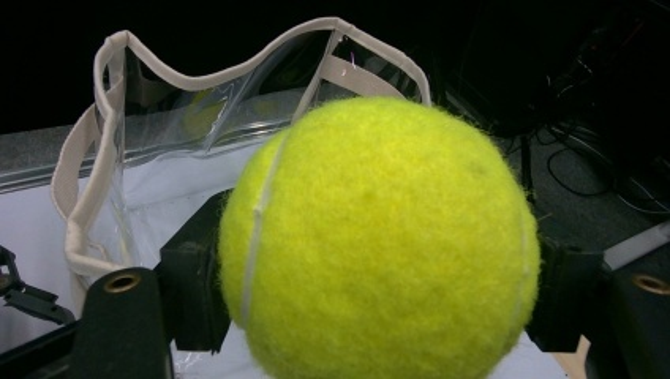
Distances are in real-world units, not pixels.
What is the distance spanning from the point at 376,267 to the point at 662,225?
5.776 ft

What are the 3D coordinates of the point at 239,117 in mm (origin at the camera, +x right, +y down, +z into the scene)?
(-94, -71, 342)

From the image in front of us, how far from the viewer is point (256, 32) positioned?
1088 millimetres

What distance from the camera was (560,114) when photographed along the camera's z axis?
63.80 inches

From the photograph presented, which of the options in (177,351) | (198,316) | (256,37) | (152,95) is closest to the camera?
(198,316)

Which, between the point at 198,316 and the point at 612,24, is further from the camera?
the point at 612,24

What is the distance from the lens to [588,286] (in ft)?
0.228

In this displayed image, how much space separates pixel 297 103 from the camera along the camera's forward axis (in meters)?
0.386

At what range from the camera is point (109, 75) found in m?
0.243

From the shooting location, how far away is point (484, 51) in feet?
4.470

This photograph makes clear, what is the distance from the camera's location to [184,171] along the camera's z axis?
40.3cm

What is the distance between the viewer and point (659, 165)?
140.2 centimetres

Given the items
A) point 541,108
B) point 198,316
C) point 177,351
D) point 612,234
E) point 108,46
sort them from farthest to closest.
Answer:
point 541,108, point 612,234, point 177,351, point 108,46, point 198,316

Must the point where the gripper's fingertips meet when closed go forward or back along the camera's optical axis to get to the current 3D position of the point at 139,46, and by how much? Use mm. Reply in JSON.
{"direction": "forward", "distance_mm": 125}

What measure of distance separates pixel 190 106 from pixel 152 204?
0.521ft

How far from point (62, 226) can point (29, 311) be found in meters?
0.168

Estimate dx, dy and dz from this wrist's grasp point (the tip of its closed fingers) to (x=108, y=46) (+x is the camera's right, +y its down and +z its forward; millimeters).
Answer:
(-158, -101, 112)

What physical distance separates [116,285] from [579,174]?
178.4 centimetres

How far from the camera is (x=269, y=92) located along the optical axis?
33.8 centimetres

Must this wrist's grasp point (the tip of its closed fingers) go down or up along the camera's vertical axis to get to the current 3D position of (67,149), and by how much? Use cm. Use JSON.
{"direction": "up", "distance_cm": 3.0}

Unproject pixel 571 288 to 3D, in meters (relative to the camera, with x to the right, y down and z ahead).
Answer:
(0.049, 0.020, 0.070)

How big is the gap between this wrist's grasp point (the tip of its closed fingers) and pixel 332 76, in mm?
262

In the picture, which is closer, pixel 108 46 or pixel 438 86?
pixel 108 46

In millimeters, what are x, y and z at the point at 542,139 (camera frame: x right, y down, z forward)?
(967, -229, 1584)

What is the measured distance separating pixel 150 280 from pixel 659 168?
75.91 inches

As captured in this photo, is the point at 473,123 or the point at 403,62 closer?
the point at 403,62

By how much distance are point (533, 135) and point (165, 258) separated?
1.818 m
